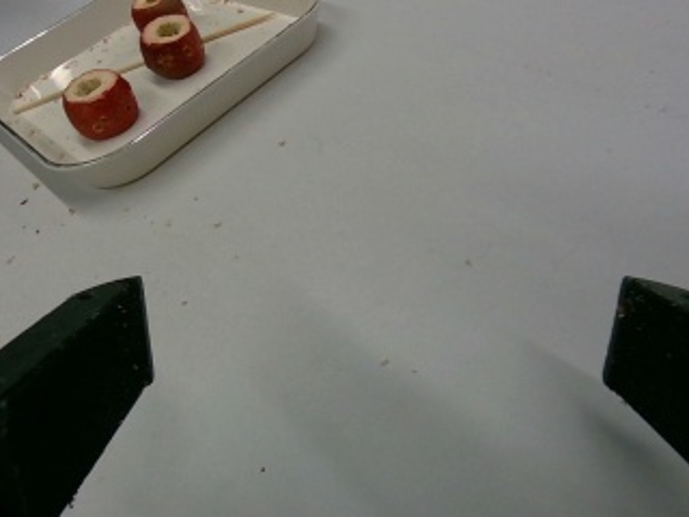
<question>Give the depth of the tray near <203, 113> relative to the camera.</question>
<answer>The depth is 0.192 metres.</answer>
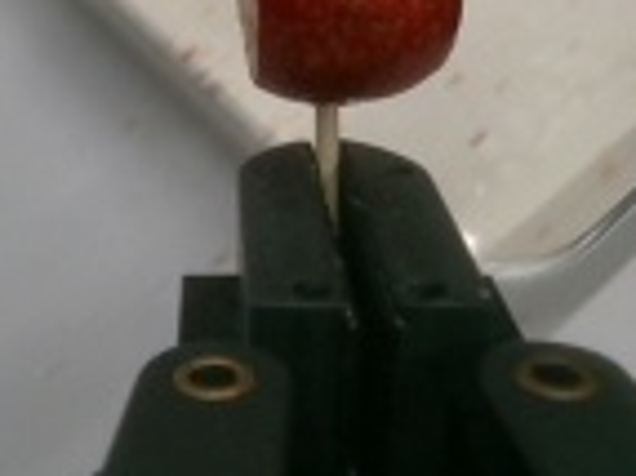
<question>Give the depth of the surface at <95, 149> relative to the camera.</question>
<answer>The depth is 0.174 metres.</answer>
